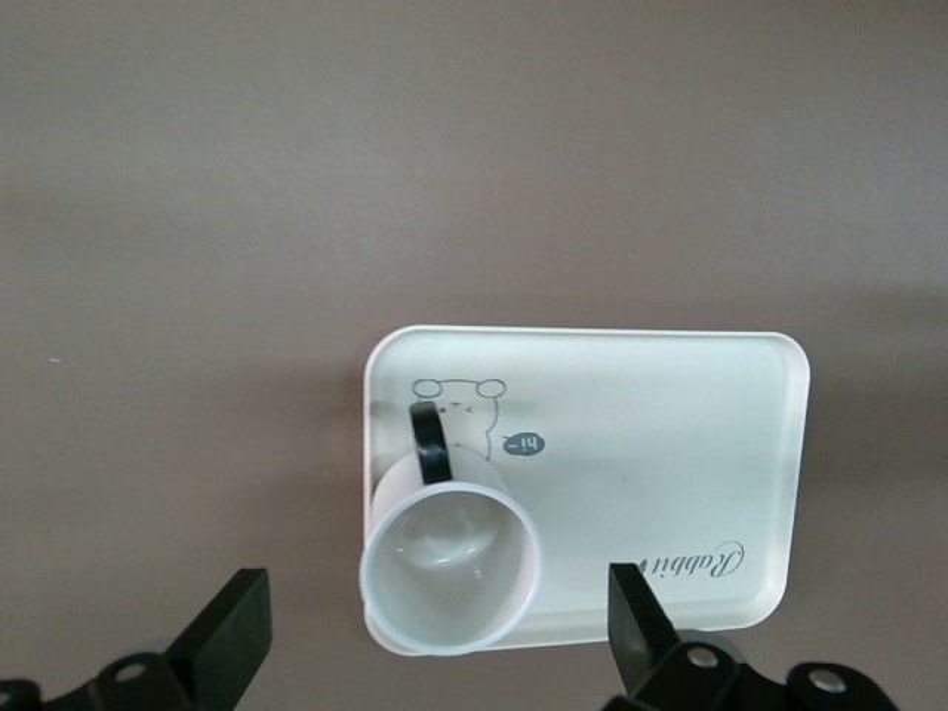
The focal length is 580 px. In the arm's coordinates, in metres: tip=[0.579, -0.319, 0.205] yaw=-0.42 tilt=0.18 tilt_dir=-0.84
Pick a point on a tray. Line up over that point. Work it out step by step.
Tray: pixel (646, 448)
Going straight down, the gripper lands at: (414, 440)
Offset right in the picture ≈ 0.164 m
Offset up in the picture ≈ -0.038 m
Picture right, in the arm's axes = (cos(yaw), sin(yaw)) = (cos(-0.42), sin(-0.42)) = (0.913, -0.408)
Picture up, in the arm's axes = (-sin(yaw), cos(yaw)) = (0.408, 0.913)
Move = offset right · picture right + offset up · picture up = 0.164 · (0.913, -0.408) + (-0.038) · (0.408, 0.913) = (0.134, -0.102) m
New position = tip + move = (0.579, -0.319) + (0.134, -0.102) = (0.713, -0.421) m
Distance to move = √(0.134² + (-0.102)²) = 0.168 m
Lined up before moving (within 0.02 m)? 0.168 ≥ 0.02, so no
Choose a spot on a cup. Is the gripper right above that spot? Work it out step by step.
Cup: pixel (452, 562)
Going straight down, the gripper lands at: (414, 440)
Offset right in the picture ≈ 0.024 m
Offset up in the picture ≈ -0.097 m
Picture right, in the arm's axes = (cos(yaw), sin(yaw)) = (cos(-0.42), sin(-0.42)) = (0.913, -0.408)
Picture up, in the arm's axes = (-sin(yaw), cos(yaw)) = (0.408, 0.913)
Move = offset right · picture right + offset up · picture up = 0.024 · (0.913, -0.408) + (-0.097) · (0.408, 0.913) = (-0.018, -0.098) m
New position = tip + move = (0.579, -0.319) + (-0.018, -0.098) = (0.561, -0.417) m
Distance to move = √((-0.018)² + (-0.098)²) = 0.100 m
Lined up (within 0.02 m)? 0.100 ≥ 0.02, so no
